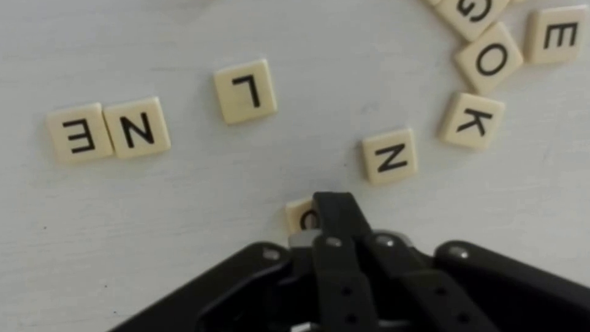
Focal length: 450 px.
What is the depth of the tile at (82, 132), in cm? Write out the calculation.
Actual size ≈ 1.9 cm
Opposite edges: (52, 141), (105, 127)
Apparent size = √((105 − 52)² + (141 − 127)²) = 55 px
Distance from the camera = focal length × actual size / apparent size = 450 × 1.9 / 55 = 15.5 cm
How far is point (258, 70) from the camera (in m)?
0.152
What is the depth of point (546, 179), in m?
0.181
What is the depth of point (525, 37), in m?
0.158
